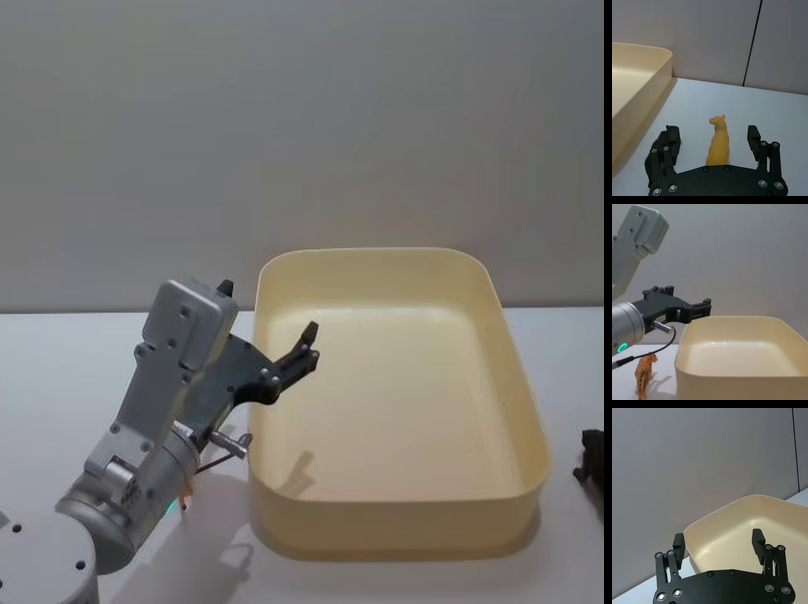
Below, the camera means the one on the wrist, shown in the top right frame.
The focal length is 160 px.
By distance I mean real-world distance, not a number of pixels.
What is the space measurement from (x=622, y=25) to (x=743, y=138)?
0.416m

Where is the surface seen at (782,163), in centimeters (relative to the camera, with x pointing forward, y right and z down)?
(27.0, 12.3, 11.2)

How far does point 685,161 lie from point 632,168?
0.260 feet

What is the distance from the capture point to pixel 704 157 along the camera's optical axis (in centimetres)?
26.5

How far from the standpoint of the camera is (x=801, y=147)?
30.6cm

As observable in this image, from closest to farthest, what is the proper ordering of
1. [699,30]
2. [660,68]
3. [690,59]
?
[660,68] → [699,30] → [690,59]

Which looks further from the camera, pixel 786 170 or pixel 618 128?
pixel 786 170

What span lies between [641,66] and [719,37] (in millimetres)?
236

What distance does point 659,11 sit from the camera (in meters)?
0.394

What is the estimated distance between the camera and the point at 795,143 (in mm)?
312

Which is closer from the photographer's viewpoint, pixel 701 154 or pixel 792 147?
pixel 701 154

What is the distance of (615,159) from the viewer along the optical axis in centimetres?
24.1

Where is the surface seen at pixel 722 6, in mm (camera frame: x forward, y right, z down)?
(378, 29, -218)

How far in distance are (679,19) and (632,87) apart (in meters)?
0.210

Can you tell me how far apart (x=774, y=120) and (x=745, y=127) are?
0.254ft

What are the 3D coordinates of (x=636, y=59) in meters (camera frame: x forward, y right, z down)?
(0.452, -0.207, -0.108)

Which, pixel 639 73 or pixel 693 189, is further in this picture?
pixel 639 73

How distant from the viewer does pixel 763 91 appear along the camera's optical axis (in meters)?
0.463

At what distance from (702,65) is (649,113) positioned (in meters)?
0.207

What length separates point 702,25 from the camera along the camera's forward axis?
1.329 ft

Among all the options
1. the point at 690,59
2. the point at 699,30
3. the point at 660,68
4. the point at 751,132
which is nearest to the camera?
the point at 751,132

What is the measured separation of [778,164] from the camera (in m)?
0.136

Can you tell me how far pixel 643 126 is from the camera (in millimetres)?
305
